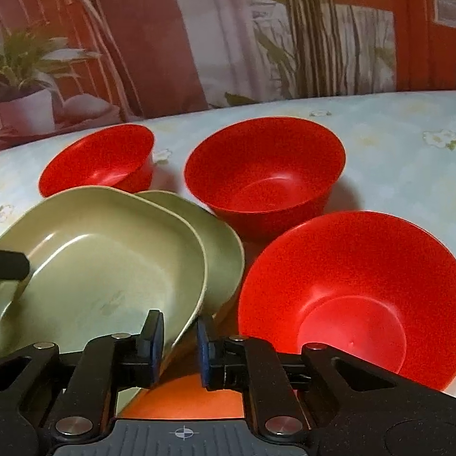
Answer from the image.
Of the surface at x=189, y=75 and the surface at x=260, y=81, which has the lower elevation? the surface at x=260, y=81
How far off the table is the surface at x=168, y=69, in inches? 1.4 inches
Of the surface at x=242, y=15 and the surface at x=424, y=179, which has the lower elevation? the surface at x=424, y=179
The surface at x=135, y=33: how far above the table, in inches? 4.2 inches
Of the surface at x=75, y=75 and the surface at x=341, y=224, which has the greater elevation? the surface at x=75, y=75
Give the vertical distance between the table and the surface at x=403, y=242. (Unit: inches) 1.7 inches
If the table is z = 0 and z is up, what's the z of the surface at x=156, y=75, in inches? 1.2 inches
